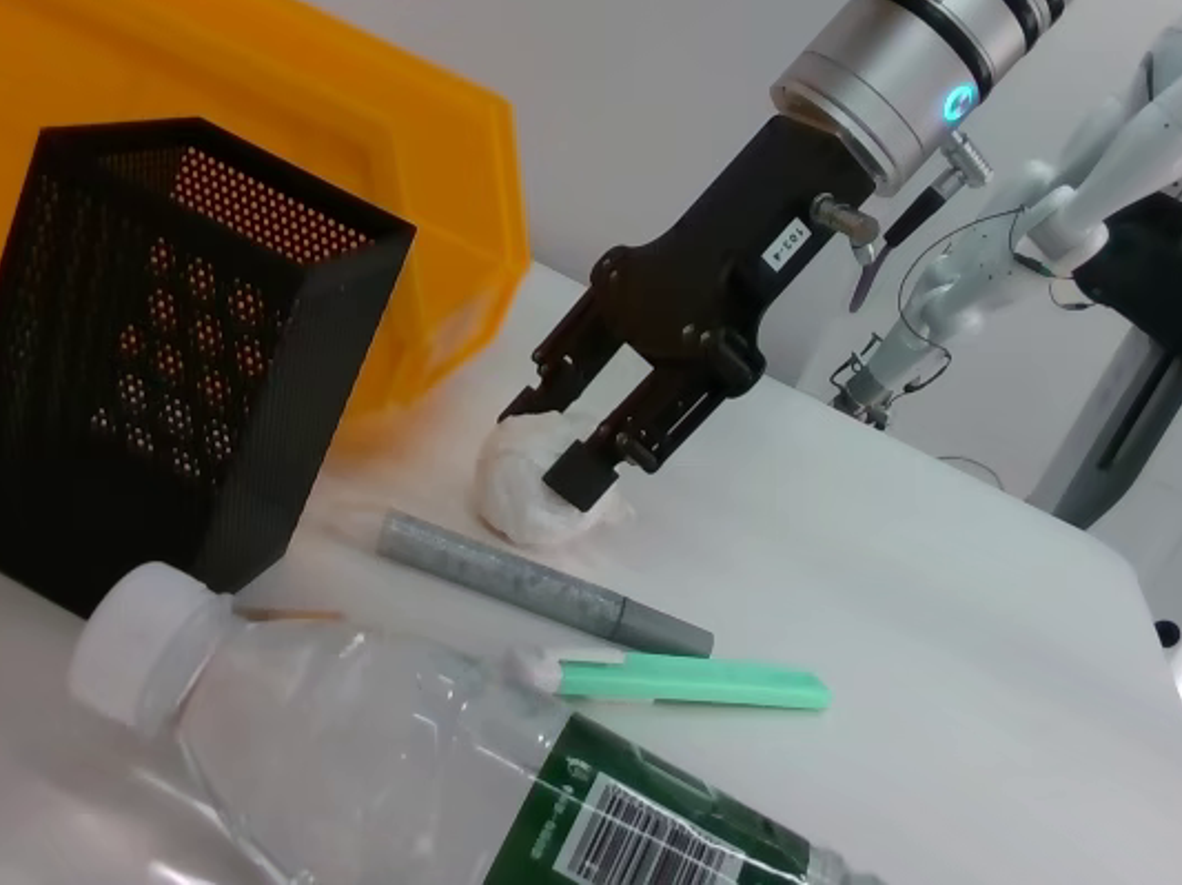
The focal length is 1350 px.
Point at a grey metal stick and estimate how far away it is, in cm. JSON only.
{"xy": [411, 542], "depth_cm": 41.9}
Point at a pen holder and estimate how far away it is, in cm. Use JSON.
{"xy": [189, 298], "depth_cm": 31.1}
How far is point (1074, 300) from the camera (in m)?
2.258
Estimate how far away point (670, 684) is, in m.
0.406
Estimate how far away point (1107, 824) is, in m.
0.461
